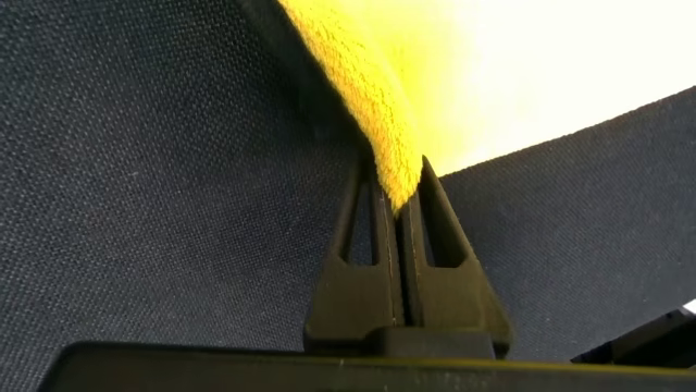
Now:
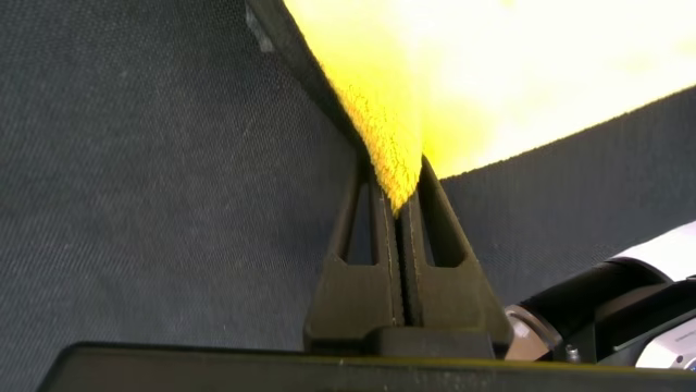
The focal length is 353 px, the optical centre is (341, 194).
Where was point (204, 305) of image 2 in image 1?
out of view
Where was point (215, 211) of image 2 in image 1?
[247, 322]
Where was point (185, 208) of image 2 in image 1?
[210, 322]
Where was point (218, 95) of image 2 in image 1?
[256, 191]
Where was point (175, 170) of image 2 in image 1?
[199, 282]
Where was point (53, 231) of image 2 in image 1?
[39, 367]
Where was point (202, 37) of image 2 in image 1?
[239, 121]
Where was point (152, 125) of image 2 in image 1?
[170, 233]
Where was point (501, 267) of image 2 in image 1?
[548, 338]
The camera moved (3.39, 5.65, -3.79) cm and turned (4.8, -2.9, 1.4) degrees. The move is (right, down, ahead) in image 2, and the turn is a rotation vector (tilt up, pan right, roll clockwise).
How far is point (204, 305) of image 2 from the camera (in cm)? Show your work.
In image 1: out of view, so can't triangulate
Depth ≈ 19.0 cm
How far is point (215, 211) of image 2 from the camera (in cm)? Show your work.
In image 1: (247, 322)
Lens distortion: small
Without the rotation = (247, 322) rotated by (-4.8, 2.9, -1.4) degrees = (267, 357)
Disparity in y = 357 - 211 = 146 px
Pixels from centre = 357 - 194 = 163 px
Depth = (focal length × move down - pixels from centre × move ahead) / disparity = (353 × 5.65 - 163 × (-3.79)) / 146 = (1994.45 - (-617.77)) / 146 = 2612.22 / 146 = 17.9 cm
